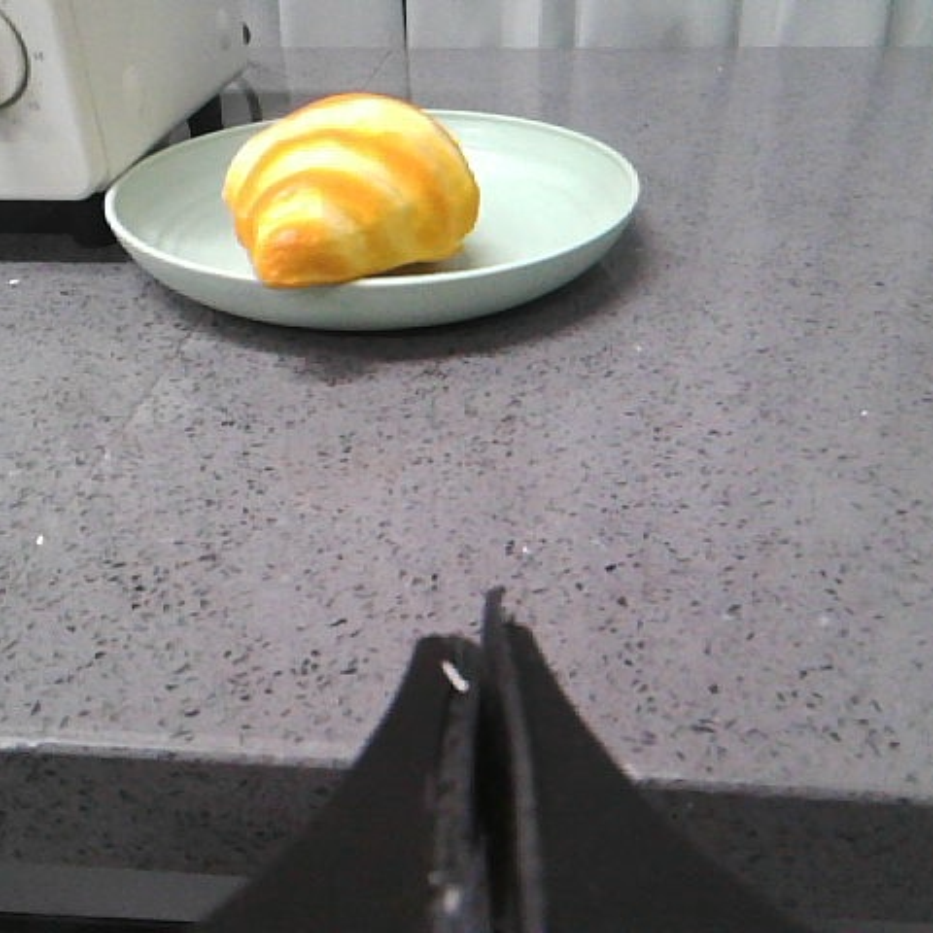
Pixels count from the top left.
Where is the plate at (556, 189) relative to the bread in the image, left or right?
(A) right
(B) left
(A)

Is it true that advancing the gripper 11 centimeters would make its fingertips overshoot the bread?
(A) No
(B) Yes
(A)

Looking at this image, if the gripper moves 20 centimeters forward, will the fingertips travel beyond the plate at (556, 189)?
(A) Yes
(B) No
(B)

